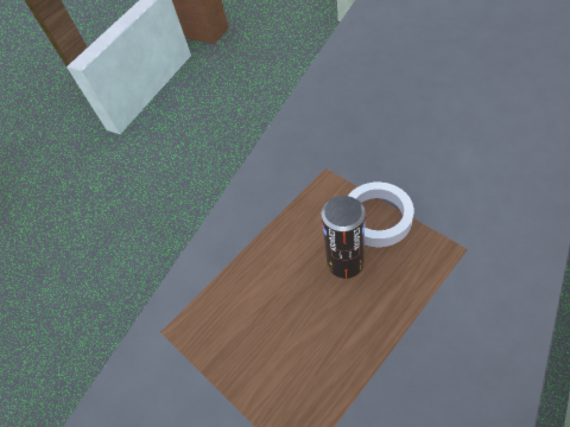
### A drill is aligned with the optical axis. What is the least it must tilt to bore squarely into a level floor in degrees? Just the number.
36

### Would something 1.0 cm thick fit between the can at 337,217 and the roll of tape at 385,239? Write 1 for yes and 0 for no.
1

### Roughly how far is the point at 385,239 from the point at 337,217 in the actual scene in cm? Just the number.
13.4

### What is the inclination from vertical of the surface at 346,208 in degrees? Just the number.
90

